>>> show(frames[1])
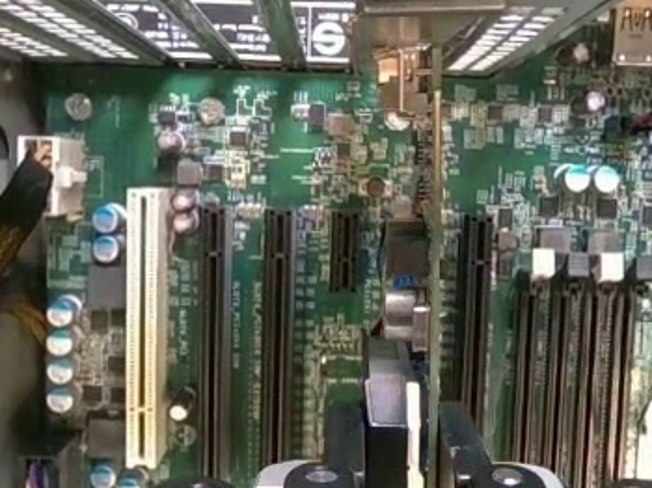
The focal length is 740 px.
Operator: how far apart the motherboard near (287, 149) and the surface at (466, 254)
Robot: 6.5 centimeters
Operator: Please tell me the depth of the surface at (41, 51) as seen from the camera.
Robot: 20.4 centimeters
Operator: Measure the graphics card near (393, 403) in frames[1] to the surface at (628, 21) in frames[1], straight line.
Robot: 14.0 centimeters
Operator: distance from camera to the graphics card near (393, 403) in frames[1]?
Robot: 14.2 centimeters
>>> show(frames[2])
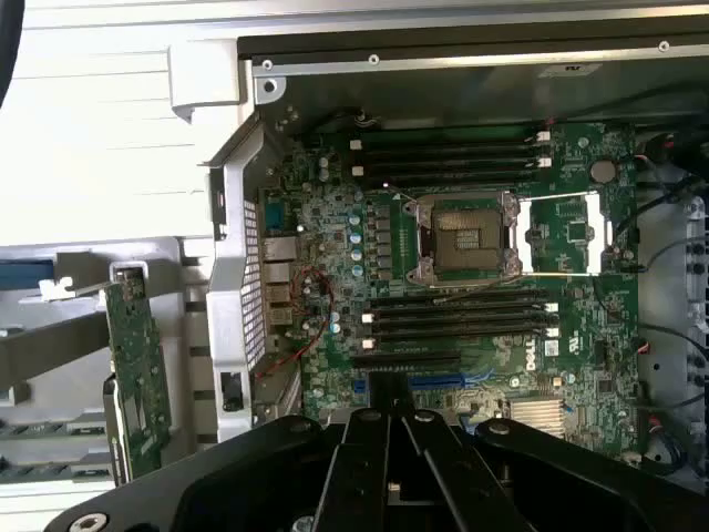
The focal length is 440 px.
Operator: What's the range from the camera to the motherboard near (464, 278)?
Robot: 35.6 centimeters
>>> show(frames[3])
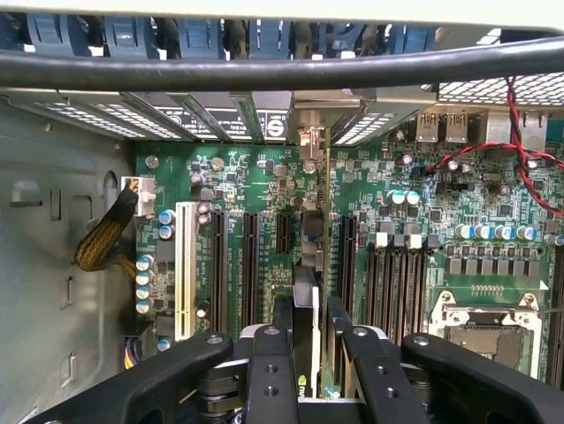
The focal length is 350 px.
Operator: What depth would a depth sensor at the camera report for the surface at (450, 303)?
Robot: 22.6 centimeters
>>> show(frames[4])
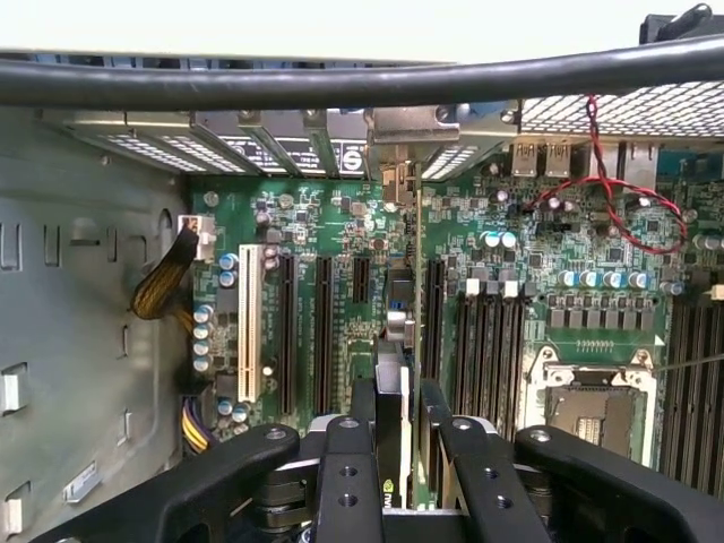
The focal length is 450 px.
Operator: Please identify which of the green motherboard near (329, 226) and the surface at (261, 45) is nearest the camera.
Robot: the surface at (261, 45)
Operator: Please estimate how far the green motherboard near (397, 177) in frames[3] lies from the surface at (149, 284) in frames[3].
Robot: 17.2 centimeters
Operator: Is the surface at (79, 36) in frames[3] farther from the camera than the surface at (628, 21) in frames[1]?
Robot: no
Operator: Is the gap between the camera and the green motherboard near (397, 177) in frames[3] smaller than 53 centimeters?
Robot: yes
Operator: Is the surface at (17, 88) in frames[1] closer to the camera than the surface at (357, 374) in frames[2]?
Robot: yes
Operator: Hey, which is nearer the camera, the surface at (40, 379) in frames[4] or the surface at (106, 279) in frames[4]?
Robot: the surface at (40, 379) in frames[4]
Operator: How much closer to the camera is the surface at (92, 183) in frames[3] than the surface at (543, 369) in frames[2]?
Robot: 17.6 centimeters
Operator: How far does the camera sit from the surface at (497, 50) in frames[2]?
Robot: 20.4 centimeters
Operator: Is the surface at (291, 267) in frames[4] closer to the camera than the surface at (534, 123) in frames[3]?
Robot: no
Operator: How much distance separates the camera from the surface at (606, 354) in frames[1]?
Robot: 23.3 centimeters
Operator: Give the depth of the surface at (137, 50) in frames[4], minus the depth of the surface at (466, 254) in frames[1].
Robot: -13.2 centimeters
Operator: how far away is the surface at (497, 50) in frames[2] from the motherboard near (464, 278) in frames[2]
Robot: 18.9 centimeters
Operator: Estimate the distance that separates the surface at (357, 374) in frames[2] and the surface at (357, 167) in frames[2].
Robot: 16.7 centimeters
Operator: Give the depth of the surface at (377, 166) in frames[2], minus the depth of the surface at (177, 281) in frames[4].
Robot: 16.1 centimeters
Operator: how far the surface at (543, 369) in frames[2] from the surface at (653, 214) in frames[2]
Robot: 16.2 centimeters
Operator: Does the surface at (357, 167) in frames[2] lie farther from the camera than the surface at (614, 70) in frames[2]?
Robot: yes
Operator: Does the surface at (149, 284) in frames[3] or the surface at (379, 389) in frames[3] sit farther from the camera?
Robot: the surface at (149, 284) in frames[3]
